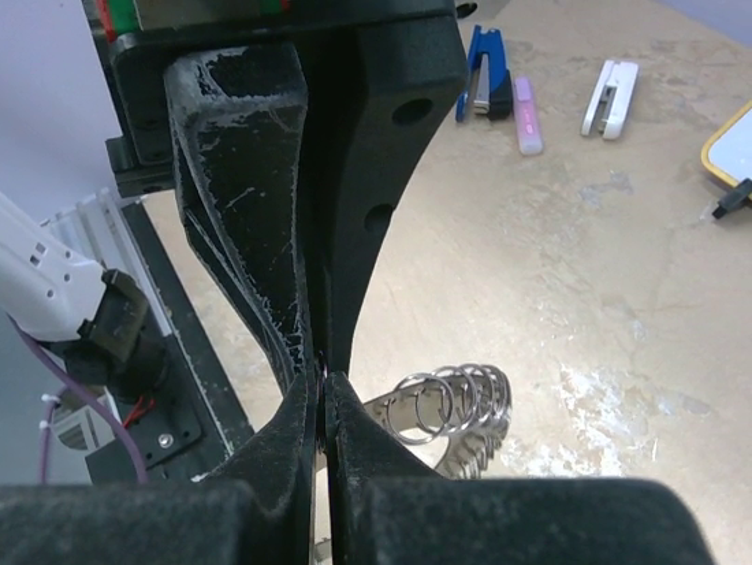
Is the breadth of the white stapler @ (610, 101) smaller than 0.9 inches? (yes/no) no
